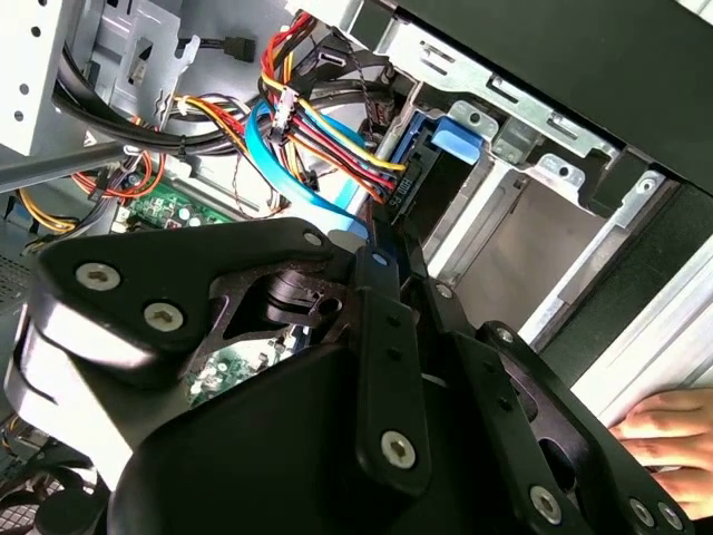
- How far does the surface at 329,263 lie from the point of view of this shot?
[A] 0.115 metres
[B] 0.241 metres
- A
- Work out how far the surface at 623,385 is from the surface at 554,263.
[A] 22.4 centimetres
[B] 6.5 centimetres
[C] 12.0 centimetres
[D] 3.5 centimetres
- A
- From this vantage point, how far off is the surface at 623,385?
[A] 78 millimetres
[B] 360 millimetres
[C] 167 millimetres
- B
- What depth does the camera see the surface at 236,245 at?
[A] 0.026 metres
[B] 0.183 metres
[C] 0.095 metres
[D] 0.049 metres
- C
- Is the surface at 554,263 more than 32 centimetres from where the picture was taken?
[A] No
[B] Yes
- A
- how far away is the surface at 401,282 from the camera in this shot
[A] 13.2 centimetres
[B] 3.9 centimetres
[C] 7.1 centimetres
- A
